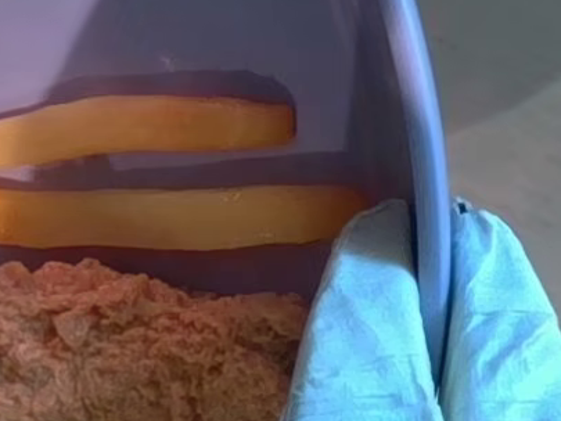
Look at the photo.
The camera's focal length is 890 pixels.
What's the length of the vector from pixel (129, 50) to pixel (157, 398)?
Options: 3.2 centimetres | 1.7 centimetres | 6.0 centimetres
Answer: 6.0 centimetres
distance from camera to pixel (540, 75)?
Options: 25.1 centimetres | 12.7 centimetres
Answer: 25.1 centimetres
What depth does the camera see pixel (187, 67) at?
Options: 15.2 centimetres | 67.9 centimetres | 32.1 centimetres | 7.2 centimetres
Answer: 15.2 centimetres
How far back from the lens is pixel (129, 50)?
Options: 15.8 centimetres | 24.7 centimetres
Answer: 15.8 centimetres
What depth would a depth sensor at the camera report for pixel (32, 320)?
Options: 9.2 centimetres | 22.6 centimetres | 35.2 centimetres | 14.4 centimetres
Answer: 14.4 centimetres
